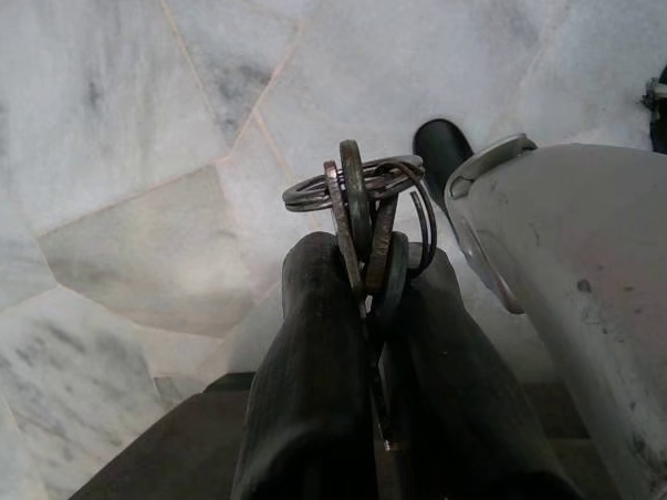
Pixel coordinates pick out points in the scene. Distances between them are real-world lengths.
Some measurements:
pixel <363, 103>–pixel <180, 304> distance: 43.0 centimetres.
pixel <21, 371>–pixel <352, 60> distance: 80.6 centimetres.
pixel <136, 410>–pixel <144, 106> distance: 53.1 centimetres.
farther item, pixel <136, 410> vs pixel <363, 103>: Pixel <136, 410>.
depth to pixel <144, 106>: 64.3 centimetres.
depth at pixel <352, 60>: 57.6 centimetres.
